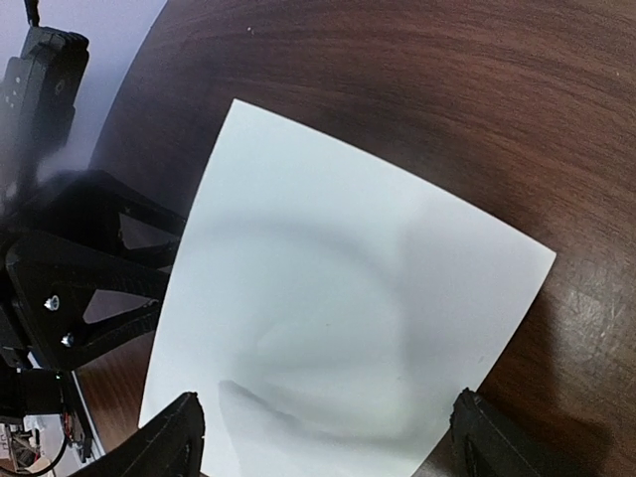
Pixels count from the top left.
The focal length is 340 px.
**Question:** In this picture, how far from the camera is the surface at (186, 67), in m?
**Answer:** 0.246 metres

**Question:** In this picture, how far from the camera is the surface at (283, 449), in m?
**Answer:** 0.111 metres

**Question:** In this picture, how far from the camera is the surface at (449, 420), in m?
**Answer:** 0.094 metres

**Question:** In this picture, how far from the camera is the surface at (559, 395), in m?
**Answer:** 0.077 metres

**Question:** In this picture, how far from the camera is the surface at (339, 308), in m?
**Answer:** 0.102 metres

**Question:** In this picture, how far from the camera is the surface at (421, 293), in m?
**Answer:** 0.100 metres

